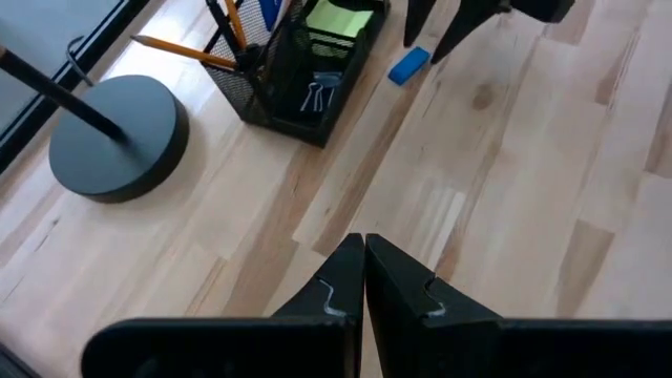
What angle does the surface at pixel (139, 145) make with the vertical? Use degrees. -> 89
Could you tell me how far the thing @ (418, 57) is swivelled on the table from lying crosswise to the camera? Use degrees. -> 47
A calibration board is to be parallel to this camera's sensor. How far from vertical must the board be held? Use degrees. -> 67
